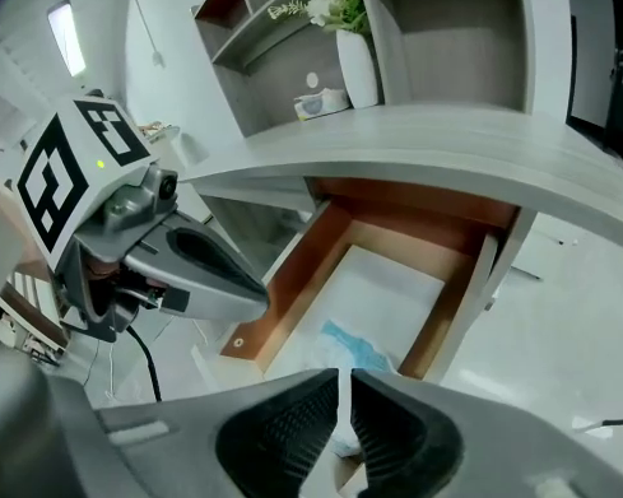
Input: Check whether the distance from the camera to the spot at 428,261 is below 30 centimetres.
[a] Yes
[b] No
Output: a
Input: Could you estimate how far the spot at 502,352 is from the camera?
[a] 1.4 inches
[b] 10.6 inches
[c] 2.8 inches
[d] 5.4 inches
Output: b
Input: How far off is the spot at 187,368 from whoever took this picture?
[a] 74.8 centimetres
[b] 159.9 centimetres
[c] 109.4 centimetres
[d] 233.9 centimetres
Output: a
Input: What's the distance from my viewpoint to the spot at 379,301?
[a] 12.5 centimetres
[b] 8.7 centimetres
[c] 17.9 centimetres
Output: c
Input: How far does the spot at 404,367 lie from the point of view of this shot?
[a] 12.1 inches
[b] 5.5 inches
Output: b
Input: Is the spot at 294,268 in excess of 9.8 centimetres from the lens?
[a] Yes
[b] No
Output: a
